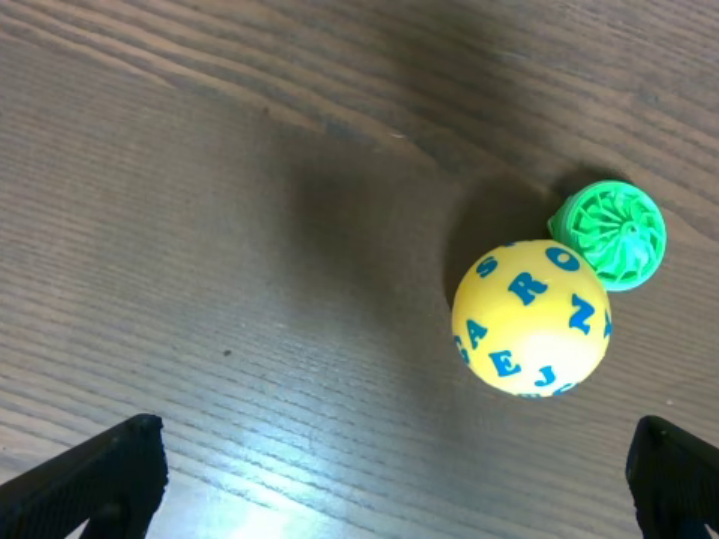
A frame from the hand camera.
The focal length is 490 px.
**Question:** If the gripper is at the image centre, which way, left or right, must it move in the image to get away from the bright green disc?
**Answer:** Left.

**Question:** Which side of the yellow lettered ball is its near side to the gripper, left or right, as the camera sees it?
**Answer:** Left.

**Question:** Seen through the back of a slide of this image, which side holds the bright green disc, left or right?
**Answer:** Left.

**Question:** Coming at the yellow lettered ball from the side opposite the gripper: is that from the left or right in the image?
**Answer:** Right.

